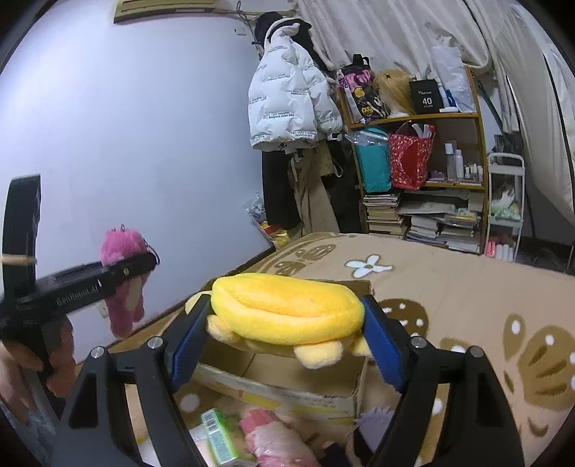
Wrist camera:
From the lens, the surface at column 438, row 203 is about 0.908 m away.
Taking depth into account, the surface at column 114, row 123 and the surface at column 256, row 392 are 1.283 m apart.
With the surface at column 256, row 392 set to zero depth, the surface at column 402, row 274 sits at 0.212 m.
The estimated depth of the surface at column 213, row 58 from the camera is 1.022 m.
The photo places the surface at column 363, row 184 at a depth of 1.091 m.
Comparing the surface at column 237, row 257 with the surface at column 114, row 123, the object at greater depth is the surface at column 237, row 257.
